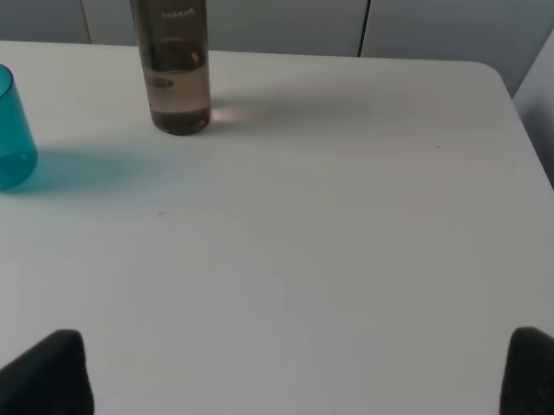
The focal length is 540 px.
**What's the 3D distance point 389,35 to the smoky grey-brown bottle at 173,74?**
Roughly 36.3 cm in a straight line.

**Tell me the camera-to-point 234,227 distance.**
47.1 cm.

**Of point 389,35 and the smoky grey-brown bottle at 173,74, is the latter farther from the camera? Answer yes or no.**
No

